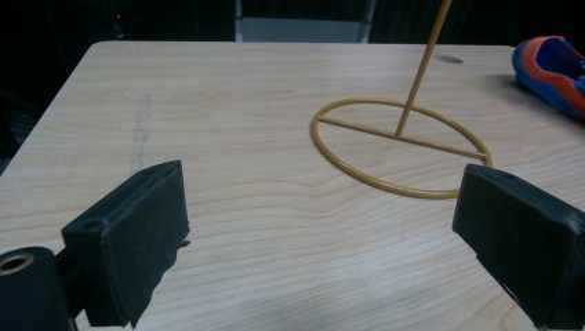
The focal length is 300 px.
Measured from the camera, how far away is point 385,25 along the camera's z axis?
221.2 centimetres

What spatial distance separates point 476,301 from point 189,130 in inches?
9.23

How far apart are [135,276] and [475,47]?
2.386ft

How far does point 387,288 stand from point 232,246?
0.085 meters

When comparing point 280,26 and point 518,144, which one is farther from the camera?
point 280,26

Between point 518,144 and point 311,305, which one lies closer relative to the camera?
point 311,305

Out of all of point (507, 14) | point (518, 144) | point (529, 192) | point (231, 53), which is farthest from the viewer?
point (507, 14)

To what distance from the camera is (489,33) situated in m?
1.341

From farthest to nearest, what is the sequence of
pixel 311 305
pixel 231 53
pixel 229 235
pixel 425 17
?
1. pixel 425 17
2. pixel 231 53
3. pixel 229 235
4. pixel 311 305

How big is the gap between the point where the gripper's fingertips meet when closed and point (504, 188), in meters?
0.058

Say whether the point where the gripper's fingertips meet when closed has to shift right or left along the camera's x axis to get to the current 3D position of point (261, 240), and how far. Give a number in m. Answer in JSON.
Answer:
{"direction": "left", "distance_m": 0.027}

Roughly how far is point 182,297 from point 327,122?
202mm

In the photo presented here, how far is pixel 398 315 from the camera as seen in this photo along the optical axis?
0.469 ft

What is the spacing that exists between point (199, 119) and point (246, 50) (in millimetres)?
221

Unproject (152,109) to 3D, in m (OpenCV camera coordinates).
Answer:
(-0.133, -0.053, 0.282)

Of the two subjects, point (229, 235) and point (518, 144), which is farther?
point (518, 144)

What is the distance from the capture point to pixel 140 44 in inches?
17.11

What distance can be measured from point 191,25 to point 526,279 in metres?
1.663

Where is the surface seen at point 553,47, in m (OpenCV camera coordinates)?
(0.339, -0.154, 0.386)

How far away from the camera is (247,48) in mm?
458

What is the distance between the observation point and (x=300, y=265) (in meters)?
0.161

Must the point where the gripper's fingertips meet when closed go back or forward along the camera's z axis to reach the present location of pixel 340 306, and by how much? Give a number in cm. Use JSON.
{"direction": "forward", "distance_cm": 3.1}

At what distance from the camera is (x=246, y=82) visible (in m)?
0.354

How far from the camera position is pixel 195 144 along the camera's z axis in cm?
24.3

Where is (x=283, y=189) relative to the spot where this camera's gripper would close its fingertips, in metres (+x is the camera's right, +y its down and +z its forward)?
(-0.016, 0.009, 0.095)

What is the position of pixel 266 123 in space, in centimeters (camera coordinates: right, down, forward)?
(-2.4, -4.0, 28.1)

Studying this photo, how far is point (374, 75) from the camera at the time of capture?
415 millimetres
